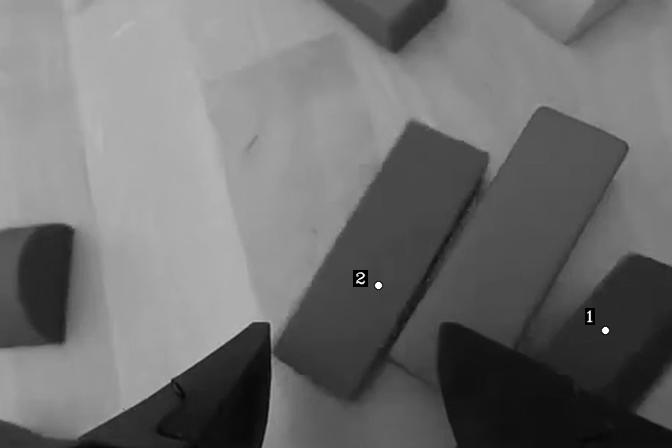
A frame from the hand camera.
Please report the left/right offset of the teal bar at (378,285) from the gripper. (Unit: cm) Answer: right 0.5
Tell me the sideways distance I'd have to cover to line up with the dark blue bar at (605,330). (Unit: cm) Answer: right 5.2
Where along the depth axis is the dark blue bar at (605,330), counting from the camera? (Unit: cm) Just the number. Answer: 10.0
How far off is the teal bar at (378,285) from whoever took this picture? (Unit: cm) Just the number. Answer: 11.6
